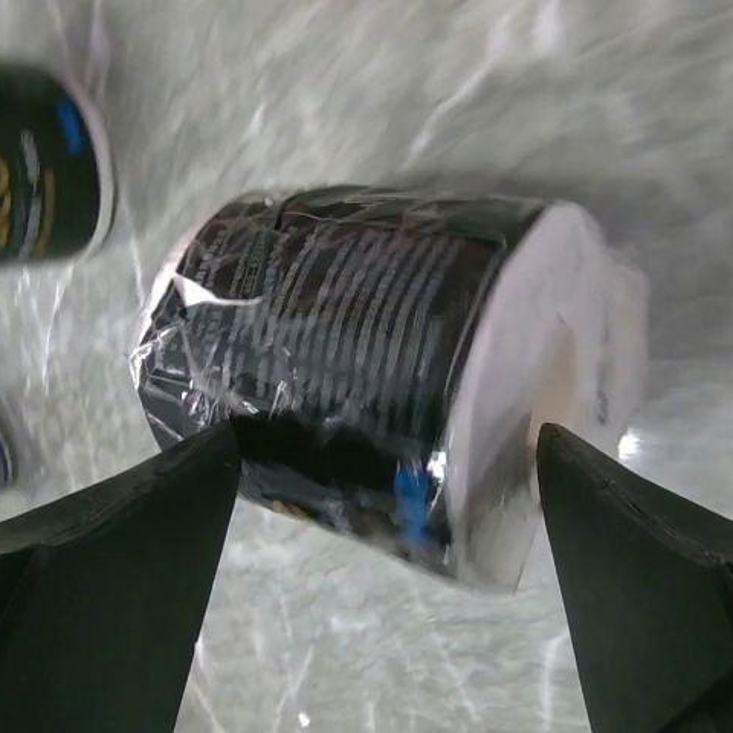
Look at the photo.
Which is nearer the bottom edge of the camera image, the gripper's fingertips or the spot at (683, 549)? The spot at (683, 549).
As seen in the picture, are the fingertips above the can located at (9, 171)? No.
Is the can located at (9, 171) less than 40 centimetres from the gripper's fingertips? Yes.
